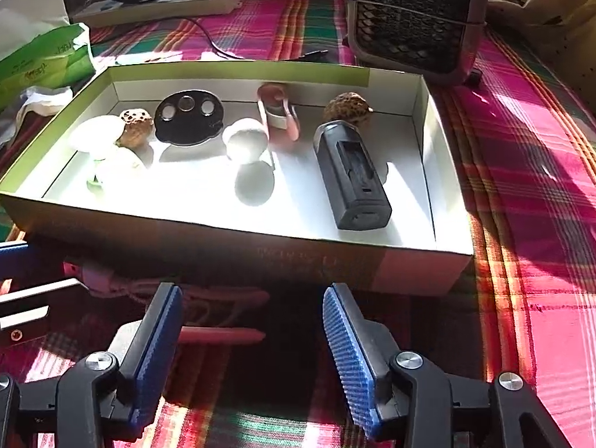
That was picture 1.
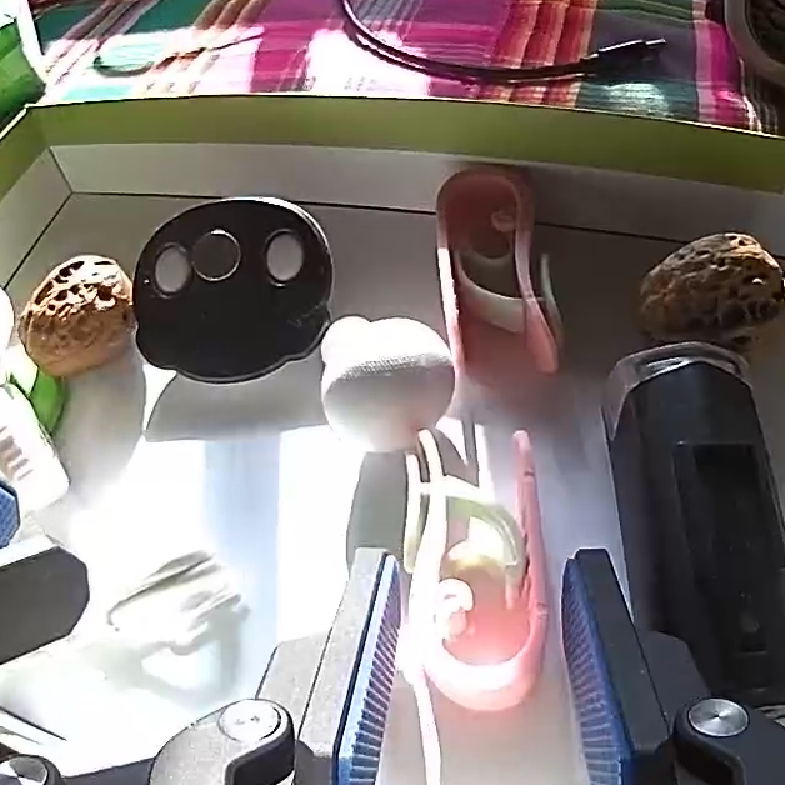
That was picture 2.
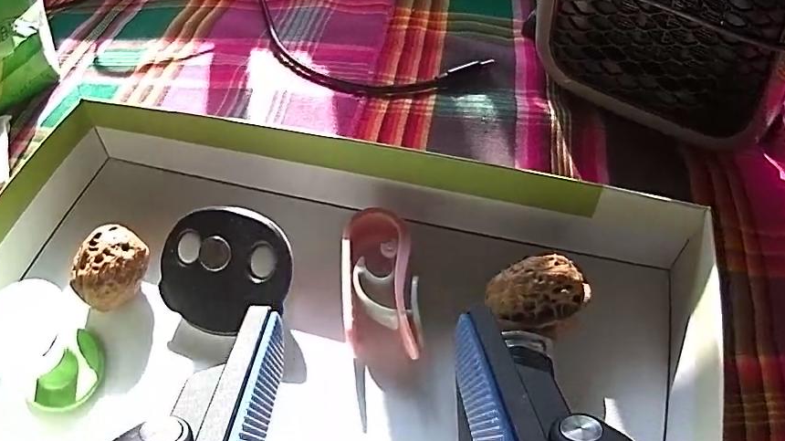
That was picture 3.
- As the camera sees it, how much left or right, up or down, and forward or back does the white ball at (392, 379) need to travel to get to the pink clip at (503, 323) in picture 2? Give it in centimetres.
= right 2.1; up 1.2; forward 2.0
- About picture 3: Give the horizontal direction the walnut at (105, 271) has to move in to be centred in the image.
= right
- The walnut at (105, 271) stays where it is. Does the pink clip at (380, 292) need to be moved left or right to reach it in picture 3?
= left
